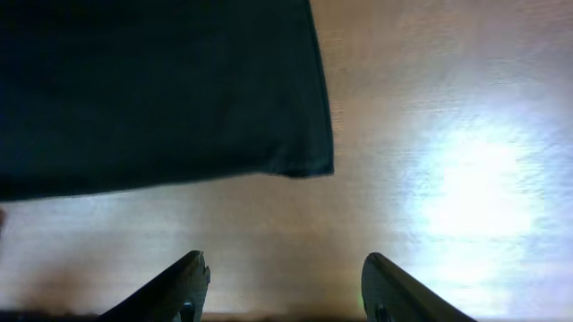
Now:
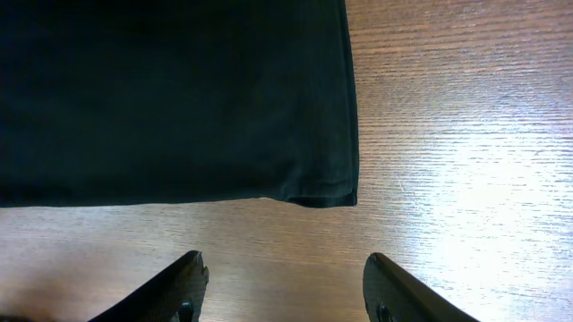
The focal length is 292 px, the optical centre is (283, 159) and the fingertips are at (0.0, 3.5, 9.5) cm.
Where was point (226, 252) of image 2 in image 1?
[226, 227]
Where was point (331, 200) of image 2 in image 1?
[312, 171]
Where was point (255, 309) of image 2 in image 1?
[255, 279]
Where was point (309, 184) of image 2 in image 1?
[293, 159]
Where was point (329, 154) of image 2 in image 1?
[309, 133]
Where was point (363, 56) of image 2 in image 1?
[329, 54]
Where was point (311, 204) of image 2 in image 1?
[296, 176]
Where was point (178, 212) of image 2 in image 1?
[181, 195]
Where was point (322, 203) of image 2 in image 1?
[305, 174]
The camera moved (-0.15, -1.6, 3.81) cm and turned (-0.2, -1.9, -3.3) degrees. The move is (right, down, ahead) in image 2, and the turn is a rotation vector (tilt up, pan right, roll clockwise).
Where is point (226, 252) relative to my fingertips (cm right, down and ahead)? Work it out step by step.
In image 1: (226, 227)
Lens distortion: small
Corrected for the turn = (226, 227) rotated by (0.2, 1.9, 3.3) degrees = (232, 222)
Shift in y = 222 - 252 = -30 px
Pixels from centre = 222 - 159 = 63 px
Depth = (focal length · move down - pixels from centre · move ahead) / shift = (292 · (-1.6) - 63 · 3.81) / (-30) = (-467.2 - 240.03) / (-30) = -707.23 / (-30) = 23.6 cm
Right of the camera = (x - centre x) · depth / focal length = (226 - 283) · 23.6 / 292 = -4.6 cm
Down from the camera = (y - centre y) · depth / focal length = (252 - 159) · 23.6 / 292 = 7.5 cm
From the fingertips = (right, down, depth) - fingertips = (-4.6, 7.5, 23.6) - (0.0, 3.5, 9.5) = (-4.6, 4.0, 14.1) cm
Between the fingers? no
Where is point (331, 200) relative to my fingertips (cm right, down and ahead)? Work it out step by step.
In image 1: (312, 171)
Lens distortion: small
Corrected for the turn = (312, 171) rotated by (0.2, 1.9, 3.3) degrees = (321, 172)
Shift in y = 172 - 200 = -28 px
Pixels from centre = 172 - 159 = 13 px
Depth = (focal length · move down - pixels from centre · move ahead) / shift = (292 · (-1.6) - 13 · 3.81) / (-28) = (-467.2 - 49.53) / (-28) = -516.73 / (-28) = 18.5 cm
Right of the camera = (x - centre x) · depth / focal length = (331 - 283) · 18.5 / 292 = 3.0 cm
Down from the camera = (y - centre y) · depth / focal length = (200 - 159) · 18.5 / 292 = 2.6 cm
From the fingertips = (right, down, depth) - fingertips = (3.0, 2.6, 18.5) - (0.0, 3.5, 9.5) = (3.0, -0.9, 9.0) cm
Between the fingers? no
